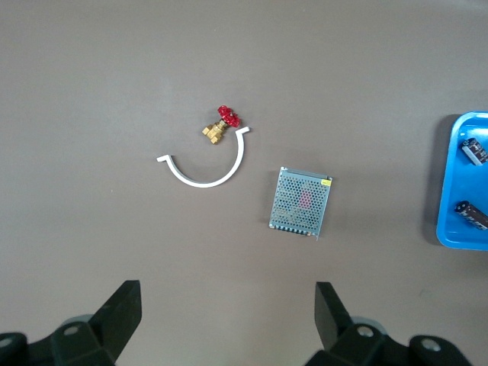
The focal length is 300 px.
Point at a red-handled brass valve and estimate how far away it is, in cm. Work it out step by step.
Pixel: (214, 131)
Edges: (207, 136), (233, 112)
Size in the image = √((233 - 207)² + (136 - 112)²) = 35 px
Real size ≈ 7.2 cm
Distance = focal length × real size / size in the image = 300 × 7.2 / 35 = 61.7 cm
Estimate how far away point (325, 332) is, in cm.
12.9
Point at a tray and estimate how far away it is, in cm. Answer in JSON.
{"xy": [465, 178], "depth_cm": 58.2}
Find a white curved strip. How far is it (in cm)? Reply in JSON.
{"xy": [239, 133], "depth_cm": 58.3}
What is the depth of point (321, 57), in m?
0.57
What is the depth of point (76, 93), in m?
0.62
